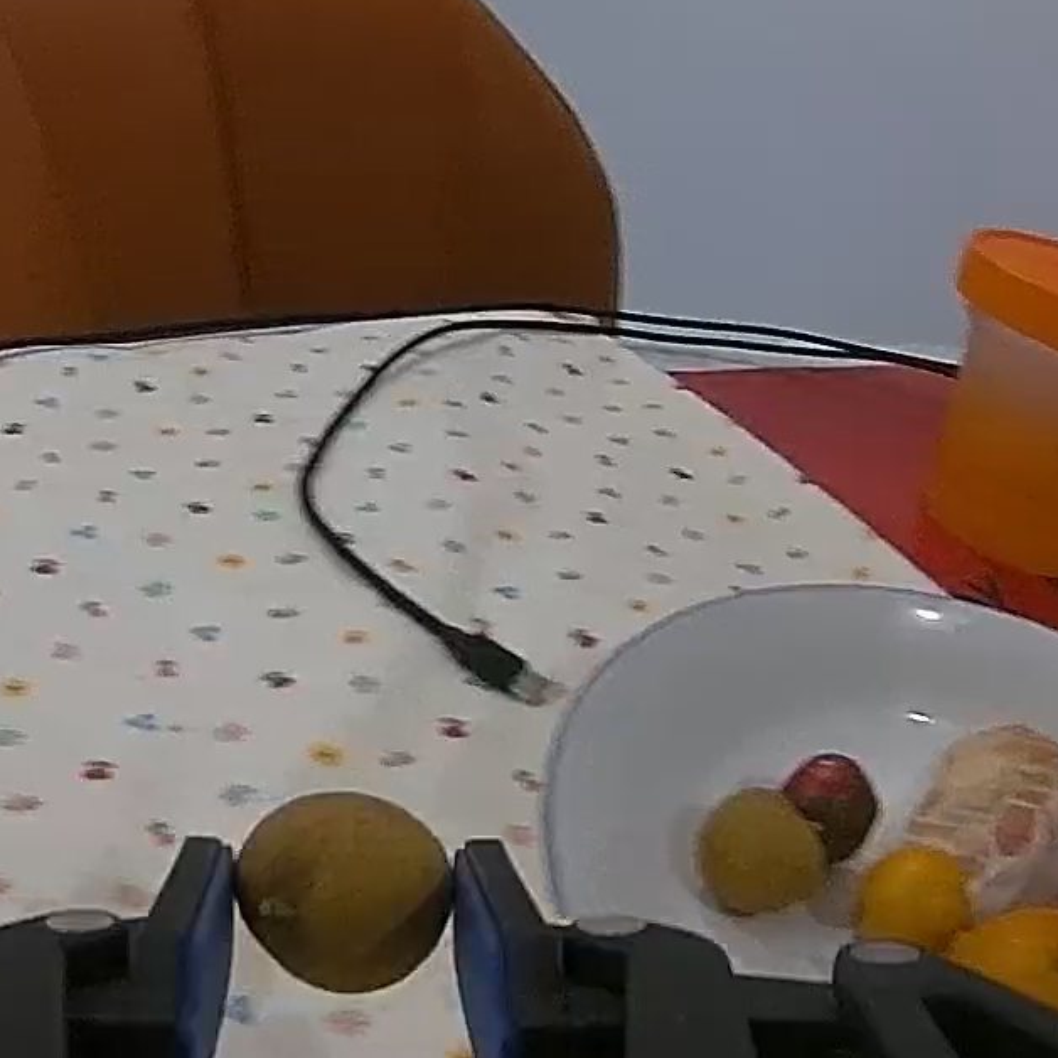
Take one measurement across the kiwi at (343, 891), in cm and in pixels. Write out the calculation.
Actual size ≈ 2.4 cm
Opposite edges: (343, 792), (343, 994)
Apparent size = 994 - 792 = 202 px
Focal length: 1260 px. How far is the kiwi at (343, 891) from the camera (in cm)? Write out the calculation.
Distance from the camera = focal length × actual size / apparent size = 1260 × 2.4 / 202 = 15.0 cm
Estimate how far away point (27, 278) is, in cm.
51.1
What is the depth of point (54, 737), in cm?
28.8
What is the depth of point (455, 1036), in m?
0.227
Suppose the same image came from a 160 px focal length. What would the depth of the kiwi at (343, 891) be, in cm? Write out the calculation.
Distance from the camera = focal length × actual size / apparent size = 160 × 2.4 / 202 = 1.9 cm
